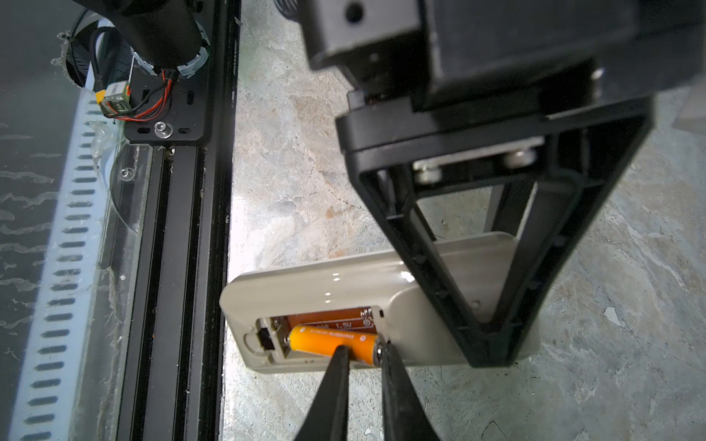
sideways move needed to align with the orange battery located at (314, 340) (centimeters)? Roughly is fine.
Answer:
Roughly 2 cm to the left for the orange battery located at (314, 340).
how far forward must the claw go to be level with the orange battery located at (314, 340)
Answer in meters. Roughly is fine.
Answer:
0.01 m along the approach axis.
